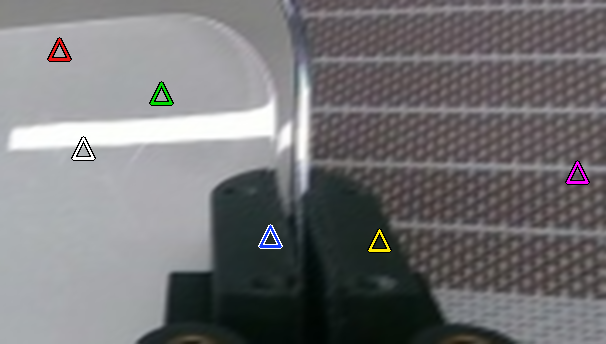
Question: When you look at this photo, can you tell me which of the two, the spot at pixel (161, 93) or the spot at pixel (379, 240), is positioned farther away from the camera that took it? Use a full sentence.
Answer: From the camera's viewpoint, the farther of the spot at pixel (161, 93) and the spot at pixel (379, 240) is the spot at pixel (161, 93).

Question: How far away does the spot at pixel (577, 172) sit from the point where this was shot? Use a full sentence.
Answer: The camera's distance to the spot at pixel (577, 172) comes out to 0.143 meters.

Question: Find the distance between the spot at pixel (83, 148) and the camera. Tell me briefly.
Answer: The depth of the spot at pixel (83, 148) is 0.156 meters.

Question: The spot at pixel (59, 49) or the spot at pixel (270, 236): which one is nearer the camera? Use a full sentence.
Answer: Looking at the spot at pixel (59, 49) and the spot at pixel (270, 236), the camera sits closer to the spot at pixel (270, 236).

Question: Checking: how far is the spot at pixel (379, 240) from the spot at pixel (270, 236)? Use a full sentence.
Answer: The distance from the spot at pixel (379, 240) to the spot at pixel (270, 236) is 0.013 meters.

